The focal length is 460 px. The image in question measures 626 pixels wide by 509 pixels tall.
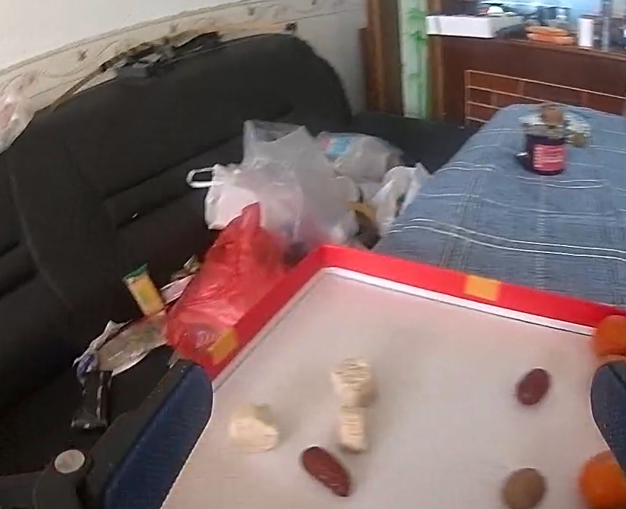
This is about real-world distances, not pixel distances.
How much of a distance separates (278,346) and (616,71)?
3.573 feet

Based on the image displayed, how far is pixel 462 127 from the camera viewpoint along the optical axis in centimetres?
130.3

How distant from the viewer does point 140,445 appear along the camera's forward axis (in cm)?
7.7

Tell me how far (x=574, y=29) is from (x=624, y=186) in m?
0.83

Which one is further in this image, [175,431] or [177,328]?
[177,328]

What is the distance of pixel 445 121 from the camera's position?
141.1cm

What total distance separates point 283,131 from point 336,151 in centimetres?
21.2

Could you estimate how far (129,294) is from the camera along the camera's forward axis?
3.062 feet

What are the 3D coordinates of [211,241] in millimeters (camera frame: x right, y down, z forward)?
(-242, -29, 1074)

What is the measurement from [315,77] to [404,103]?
465 mm

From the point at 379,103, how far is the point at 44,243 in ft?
4.03

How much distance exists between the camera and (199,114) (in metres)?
1.08

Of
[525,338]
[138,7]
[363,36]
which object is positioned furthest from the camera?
[363,36]

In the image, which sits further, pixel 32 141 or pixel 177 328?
pixel 32 141

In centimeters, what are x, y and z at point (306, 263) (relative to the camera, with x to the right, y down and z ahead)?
(-0.5, 0.7, 36.1)

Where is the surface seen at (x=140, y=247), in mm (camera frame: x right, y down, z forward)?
(-382, -12, 961)

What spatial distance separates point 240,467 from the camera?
0.761ft

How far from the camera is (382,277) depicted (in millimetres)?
363

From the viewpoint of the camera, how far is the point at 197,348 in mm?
715

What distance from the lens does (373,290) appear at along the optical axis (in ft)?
1.18

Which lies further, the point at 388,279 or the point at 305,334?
the point at 388,279

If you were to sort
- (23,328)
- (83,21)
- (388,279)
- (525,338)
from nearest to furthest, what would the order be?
(525,338)
(388,279)
(23,328)
(83,21)

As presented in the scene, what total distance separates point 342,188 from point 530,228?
54.5 cm
